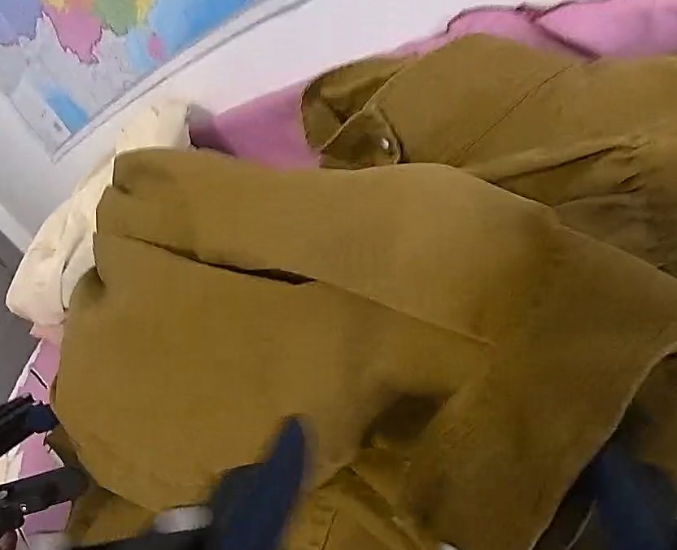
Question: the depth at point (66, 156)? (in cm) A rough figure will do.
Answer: 81 cm

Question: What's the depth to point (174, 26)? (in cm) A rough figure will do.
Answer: 45 cm

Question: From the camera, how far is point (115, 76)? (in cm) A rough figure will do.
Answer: 56 cm

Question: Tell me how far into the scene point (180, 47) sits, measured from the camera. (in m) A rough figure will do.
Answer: 0.47 m

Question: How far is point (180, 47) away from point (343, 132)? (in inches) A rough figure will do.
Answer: 12 in

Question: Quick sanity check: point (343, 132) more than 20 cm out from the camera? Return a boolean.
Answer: True

